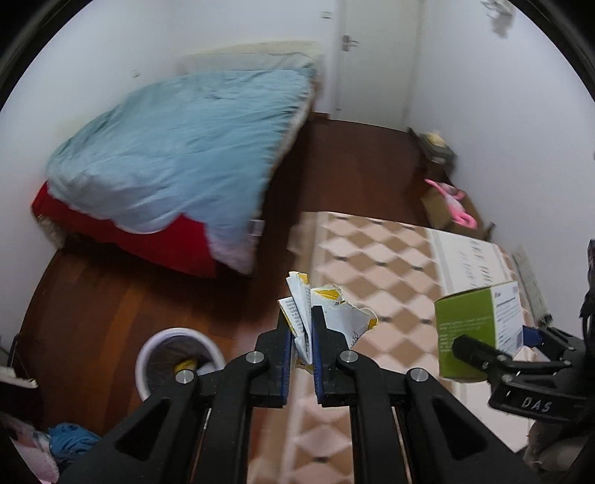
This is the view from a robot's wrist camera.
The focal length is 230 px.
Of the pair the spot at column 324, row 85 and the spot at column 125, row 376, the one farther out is the spot at column 324, row 85.
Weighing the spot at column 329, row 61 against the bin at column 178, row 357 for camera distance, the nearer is the bin at column 178, row 357.
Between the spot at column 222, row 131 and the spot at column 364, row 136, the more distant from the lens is the spot at column 364, row 136.
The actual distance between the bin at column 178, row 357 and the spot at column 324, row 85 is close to two hundred fifty-seven centimetres.
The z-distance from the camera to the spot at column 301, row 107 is one hundred fifteen centimetres.
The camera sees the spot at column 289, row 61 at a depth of one hundred sixty-six centimetres.
